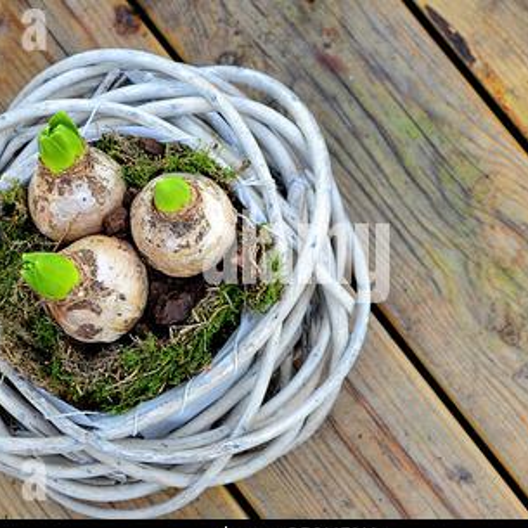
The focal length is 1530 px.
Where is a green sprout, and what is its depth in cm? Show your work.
Position in the image: (61, 142)
Endpoints: (57, 172), (63, 111)
Size in the image = sqrt((63 - 57)^2 + (172 - 111)^2) = 61 px
Real size ≈ 3.3 cm
Depth = focal length * real size / size in the image = 1530 * 3.3 / 61 = 82.8 cm
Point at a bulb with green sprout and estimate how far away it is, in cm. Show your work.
Position in the image: (71, 184)
Endpoints: (64, 113), (78, 238)
Size in the image = sqrt((78 - 64)^2 + (238 - 113)^2) = 126 px
Real size ≈ 7.0 cm
Depth = focal length * real size / size in the image = 1530 * 7.0 / 126 = 85.0 cm
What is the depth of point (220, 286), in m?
0.89
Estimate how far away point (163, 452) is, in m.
0.93
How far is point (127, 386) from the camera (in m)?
0.89
